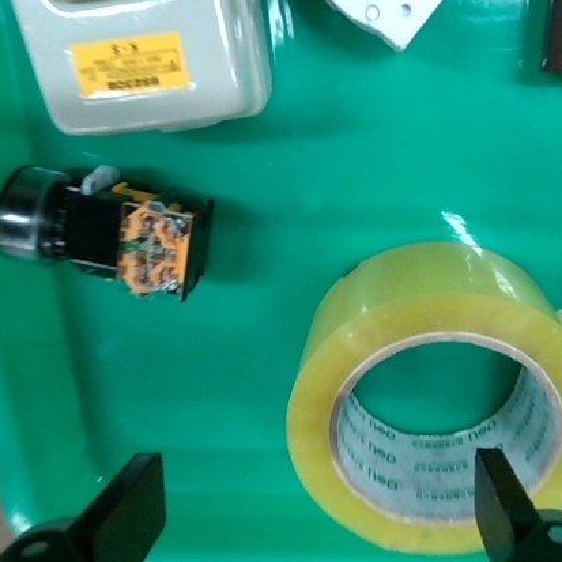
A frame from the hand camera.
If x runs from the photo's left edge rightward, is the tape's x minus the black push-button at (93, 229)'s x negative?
No.
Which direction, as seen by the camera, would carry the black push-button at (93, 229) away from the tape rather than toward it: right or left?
Left.
